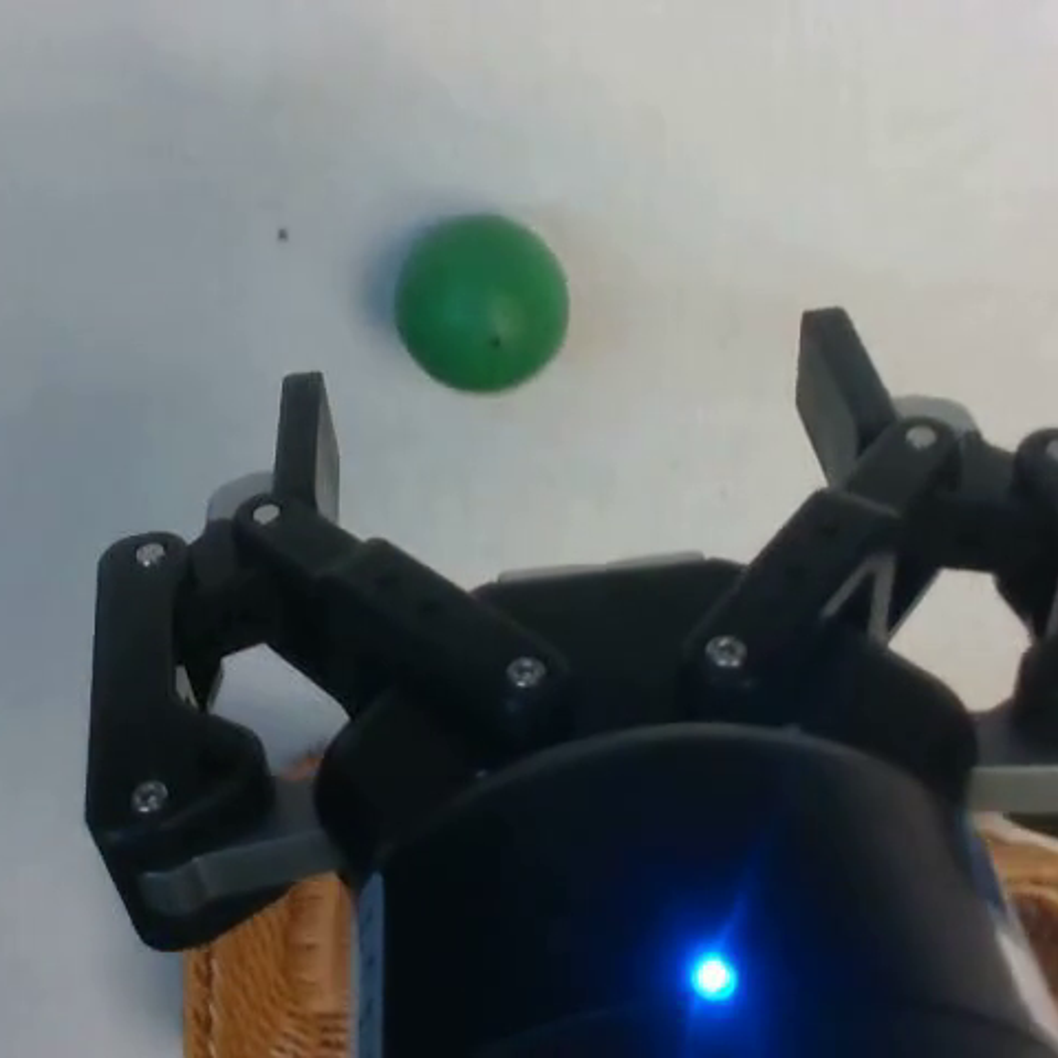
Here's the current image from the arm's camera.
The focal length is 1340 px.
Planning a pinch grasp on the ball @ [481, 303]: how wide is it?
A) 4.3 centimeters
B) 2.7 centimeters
A
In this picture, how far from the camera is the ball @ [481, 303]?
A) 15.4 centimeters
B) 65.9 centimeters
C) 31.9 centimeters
C
